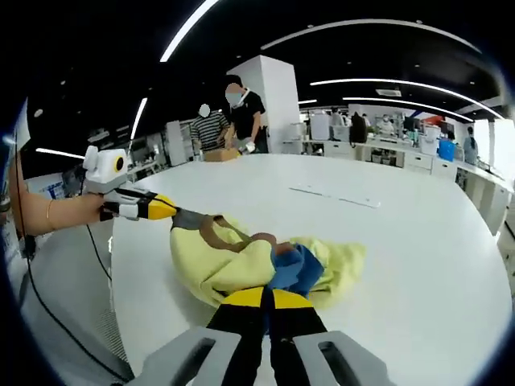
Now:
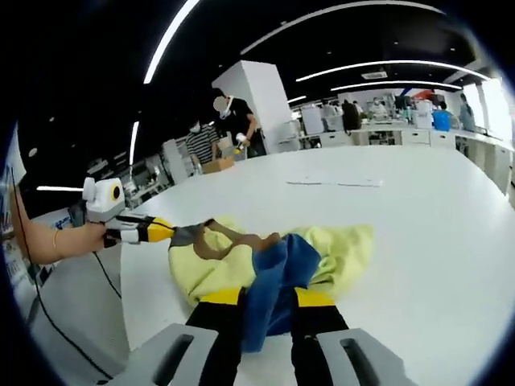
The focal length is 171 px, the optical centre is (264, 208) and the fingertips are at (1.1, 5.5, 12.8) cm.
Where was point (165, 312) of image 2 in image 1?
[161, 300]
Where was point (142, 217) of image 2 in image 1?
[144, 192]
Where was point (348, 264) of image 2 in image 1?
[343, 278]
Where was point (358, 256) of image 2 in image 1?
[351, 272]
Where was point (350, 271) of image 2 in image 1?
[344, 284]
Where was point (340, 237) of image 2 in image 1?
[336, 252]
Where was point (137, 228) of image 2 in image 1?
[137, 203]
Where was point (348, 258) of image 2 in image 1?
[343, 272]
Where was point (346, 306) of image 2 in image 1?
[338, 315]
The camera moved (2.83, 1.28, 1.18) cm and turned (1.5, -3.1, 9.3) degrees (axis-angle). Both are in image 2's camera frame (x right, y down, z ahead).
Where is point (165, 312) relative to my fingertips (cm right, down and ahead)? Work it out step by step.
Match in image 1: (161, 300)
Lens distortion: too large to triangulate
Depth by eye ≈ 19.3 cm
Right of the camera ≈ -15.1 cm
Down from the camera ≈ 15.8 cm
From the fingertips = (right, down, depth) − fingertips = (-15.1, 15.8, 19.3) − (1.1, 5.5, 12.8) = (-16.2, 10.3, 6.5) cm
Would the fingertips close on that exact spot? no
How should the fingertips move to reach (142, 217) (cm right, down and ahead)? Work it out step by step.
Match in image 1: (144, 192)
Lens distortion: too large to triangulate
Depth by eye ≈ 25.2 cm
Right of the camera ≈ -21.9 cm
Down from the camera ≈ 1.6 cm
From the fingertips = (right, down, depth) − fingertips = (-21.9, 1.6, 25.2) − (1.1, 5.5, 12.8) = (-23.0, -3.9, 12.4) cm
Would the fingertips close on that exact spot? no
